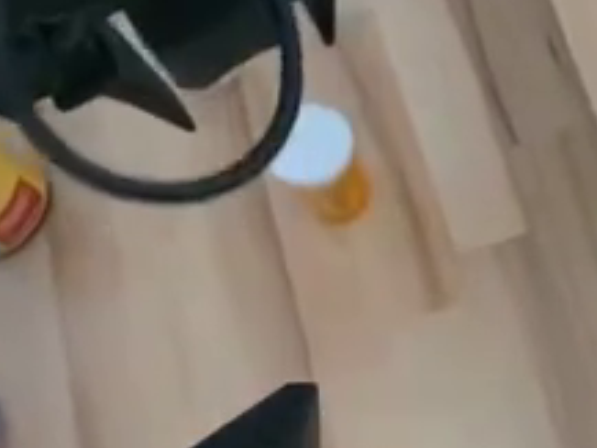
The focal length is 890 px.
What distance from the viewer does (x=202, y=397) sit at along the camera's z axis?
1.641 feet

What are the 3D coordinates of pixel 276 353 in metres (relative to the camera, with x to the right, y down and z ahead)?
(-0.011, 0.072, 0.497)

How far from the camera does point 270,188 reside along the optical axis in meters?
0.535

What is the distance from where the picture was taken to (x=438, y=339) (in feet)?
1.548

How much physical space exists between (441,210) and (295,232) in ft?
0.279

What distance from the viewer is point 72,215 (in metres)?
0.569

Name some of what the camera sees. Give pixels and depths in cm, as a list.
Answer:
- small orange bottle (328, 169): 45.3 cm

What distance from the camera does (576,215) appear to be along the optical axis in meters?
0.474

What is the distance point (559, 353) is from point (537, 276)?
0.044 m

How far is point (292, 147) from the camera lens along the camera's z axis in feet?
1.516

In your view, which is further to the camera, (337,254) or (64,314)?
(64,314)

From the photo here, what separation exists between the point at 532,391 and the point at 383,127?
0.178 meters

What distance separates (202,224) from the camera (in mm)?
540

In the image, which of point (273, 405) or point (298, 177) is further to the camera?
point (298, 177)

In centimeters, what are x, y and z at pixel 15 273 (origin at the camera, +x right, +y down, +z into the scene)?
(-16.9, 3.1, 56.6)

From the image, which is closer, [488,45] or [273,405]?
[273,405]

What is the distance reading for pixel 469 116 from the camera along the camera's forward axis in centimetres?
51.5

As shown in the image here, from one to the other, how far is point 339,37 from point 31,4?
13.11 inches
